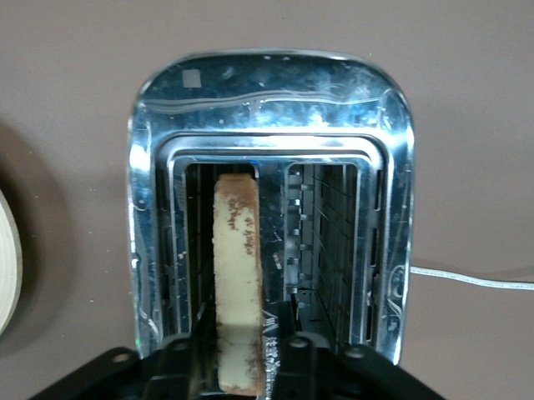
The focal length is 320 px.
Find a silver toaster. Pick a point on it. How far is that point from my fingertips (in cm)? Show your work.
Where the fingertips would meet: pixel (247, 318), depth ~ 16.4 cm
Silver toaster: pixel (314, 122), depth ~ 15.9 cm
Forward = object depth - fingertip depth = 15.9 - 16.4 = -0.5 cm
Right of the fingertips ~ 3.3 cm
Down from the fingertips ~ -9.8 cm
Total distance = sqrt(forward**2 + right**2 + down**2) = sqrt((-0.5)**2 + 3.3**2 + (-9.8)**2) = 10.4 cm
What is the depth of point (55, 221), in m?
0.346
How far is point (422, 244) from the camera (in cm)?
35.8
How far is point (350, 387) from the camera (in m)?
0.103
